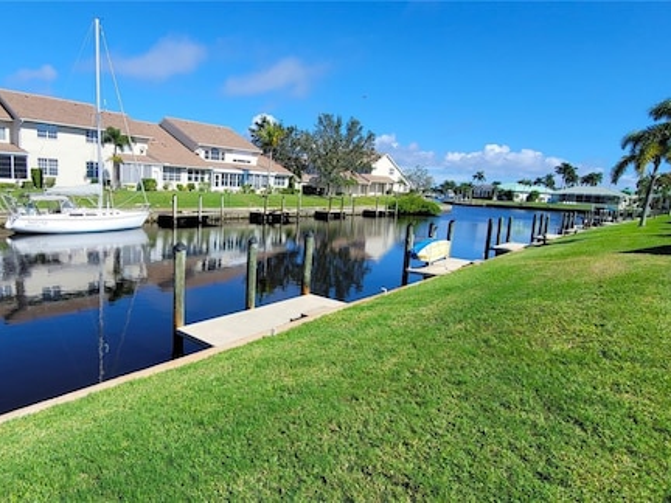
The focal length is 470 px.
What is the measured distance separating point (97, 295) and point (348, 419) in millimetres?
12732

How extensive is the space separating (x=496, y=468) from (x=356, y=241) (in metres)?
30.3

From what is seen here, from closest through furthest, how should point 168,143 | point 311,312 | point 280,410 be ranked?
point 280,410 < point 311,312 < point 168,143

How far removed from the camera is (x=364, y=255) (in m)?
27.6

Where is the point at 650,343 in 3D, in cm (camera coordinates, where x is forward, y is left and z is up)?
(564, -339, -101)

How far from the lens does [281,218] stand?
41.6m

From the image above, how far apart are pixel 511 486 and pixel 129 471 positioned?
10.0ft

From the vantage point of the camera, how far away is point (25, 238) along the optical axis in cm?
2410

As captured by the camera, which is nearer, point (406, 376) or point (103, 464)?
point (103, 464)

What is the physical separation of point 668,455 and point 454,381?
178cm

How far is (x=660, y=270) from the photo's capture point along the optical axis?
346 inches

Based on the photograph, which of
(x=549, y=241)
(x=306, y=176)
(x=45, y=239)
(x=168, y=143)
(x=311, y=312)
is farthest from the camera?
(x=306, y=176)

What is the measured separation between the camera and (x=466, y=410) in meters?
4.62

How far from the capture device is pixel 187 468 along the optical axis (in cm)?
386

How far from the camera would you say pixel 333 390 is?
519cm

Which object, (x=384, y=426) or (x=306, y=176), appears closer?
(x=384, y=426)

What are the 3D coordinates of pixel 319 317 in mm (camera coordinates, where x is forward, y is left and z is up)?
(9436, 362, -1326)

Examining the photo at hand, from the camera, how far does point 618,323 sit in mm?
6246

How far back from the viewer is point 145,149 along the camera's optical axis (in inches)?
1781

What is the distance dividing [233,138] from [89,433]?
5685cm

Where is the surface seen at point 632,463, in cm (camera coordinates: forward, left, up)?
(391, -223, -162)

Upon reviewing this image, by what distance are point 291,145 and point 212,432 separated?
240 ft

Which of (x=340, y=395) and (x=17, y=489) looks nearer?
(x=17, y=489)
